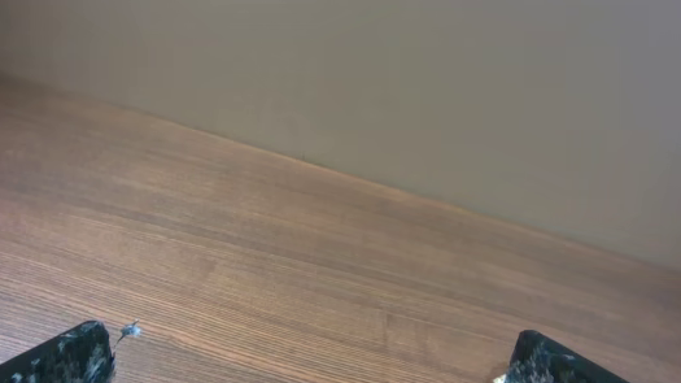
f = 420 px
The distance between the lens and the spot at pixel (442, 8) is 53.3 cm.
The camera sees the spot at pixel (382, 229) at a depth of 52.1 cm.
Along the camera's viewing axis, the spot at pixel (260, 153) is 60.6 cm out.
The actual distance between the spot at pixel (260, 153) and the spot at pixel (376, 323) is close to 32.6 cm.
